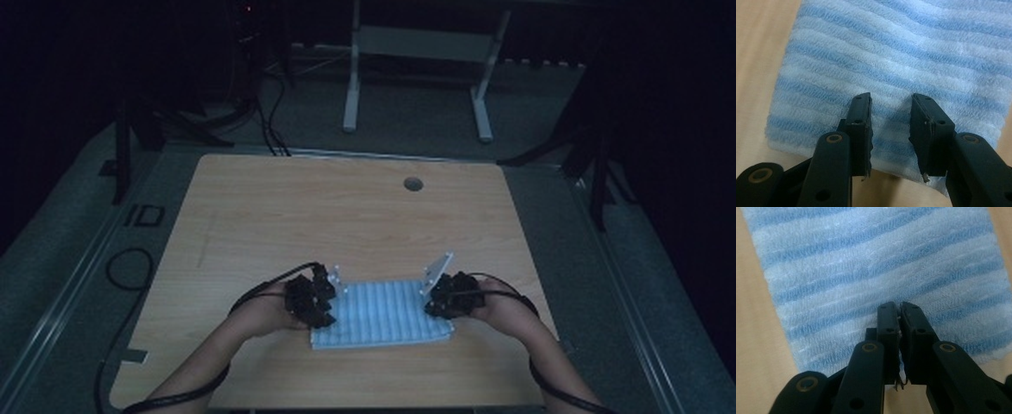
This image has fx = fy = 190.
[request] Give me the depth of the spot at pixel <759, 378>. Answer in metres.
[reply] About 0.12 meters
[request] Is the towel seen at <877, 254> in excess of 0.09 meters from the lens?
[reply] Yes
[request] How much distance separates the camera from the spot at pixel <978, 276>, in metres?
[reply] About 0.12 meters
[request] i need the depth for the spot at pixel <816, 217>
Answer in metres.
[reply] About 0.12 meters
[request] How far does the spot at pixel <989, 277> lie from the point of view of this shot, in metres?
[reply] About 0.12 meters
